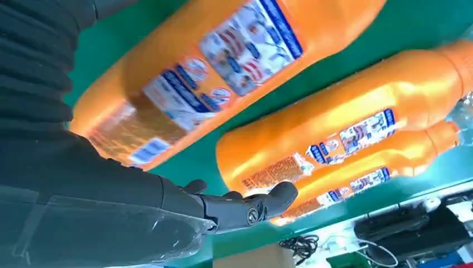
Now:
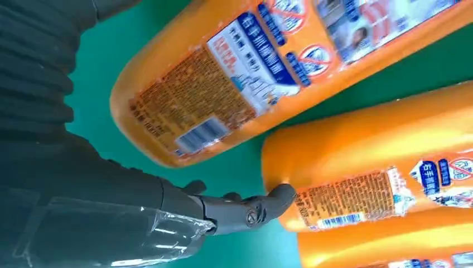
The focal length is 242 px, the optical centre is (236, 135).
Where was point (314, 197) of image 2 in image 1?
[255, 179]
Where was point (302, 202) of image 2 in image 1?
[249, 184]
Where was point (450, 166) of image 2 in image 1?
[325, 145]
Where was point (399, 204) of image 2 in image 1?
[305, 170]
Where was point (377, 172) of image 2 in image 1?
[287, 157]
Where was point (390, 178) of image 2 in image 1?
[296, 159]
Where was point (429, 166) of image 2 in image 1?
[315, 147]
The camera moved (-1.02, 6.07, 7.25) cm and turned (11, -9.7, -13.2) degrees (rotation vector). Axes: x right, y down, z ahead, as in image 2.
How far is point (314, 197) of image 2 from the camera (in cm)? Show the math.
Match in image 1: (255, 179)
Lens distortion: small
Without the rotation = (255, 179) rotated by (-11, 9.7, 13.2) degrees = (282, 239)
Disparity in y = 239 - 197 = 42 px
Pixels from centre = 239 - 135 = 104 px
Depth = (focal length * move down - pixels from centre * move ahead) / disparity = (242 * 6.07 - 104 * 7.25) / 42 = (1468.94 - 754) / 42 = 714.94 / 42 = 17.0 cm
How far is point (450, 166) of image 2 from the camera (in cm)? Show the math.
Match in image 1: (325, 145)
Lens distortion: small
Without the rotation = (325, 145) rotated by (-11, 9.7, 13.2) degrees = (368, 223)
Disparity in x = 368 - 450 = -82 px
Pixels from centre = 368 - 236 = 132 px
Depth = (focal length * move right - pixels from centre * move ahead) / disparity = (242 * (-1.02) - 132 * 7.25) / (-82) = (-246.84 - 957) / (-82) = -1203.84 / (-82) = 14.7 cm
